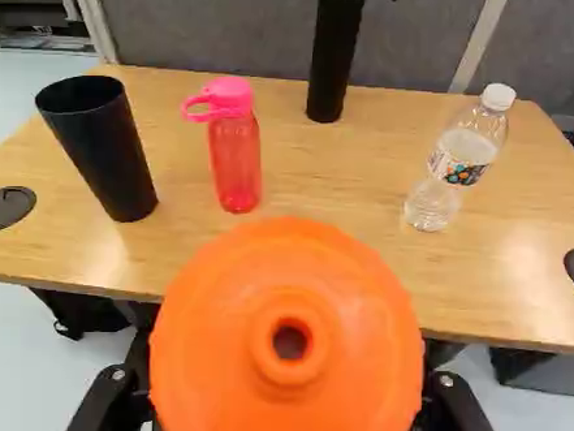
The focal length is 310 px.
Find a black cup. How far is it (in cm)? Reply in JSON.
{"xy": [100, 151], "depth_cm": 34.1}
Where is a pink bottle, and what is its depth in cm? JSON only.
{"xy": [234, 159], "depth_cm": 38.3}
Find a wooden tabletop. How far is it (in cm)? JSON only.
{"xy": [342, 190], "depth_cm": 48.9}
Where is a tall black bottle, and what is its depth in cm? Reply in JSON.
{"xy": [336, 41], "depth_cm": 51.0}
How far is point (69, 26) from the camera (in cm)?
241.1
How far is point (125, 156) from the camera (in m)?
0.36
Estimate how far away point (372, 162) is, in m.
0.54
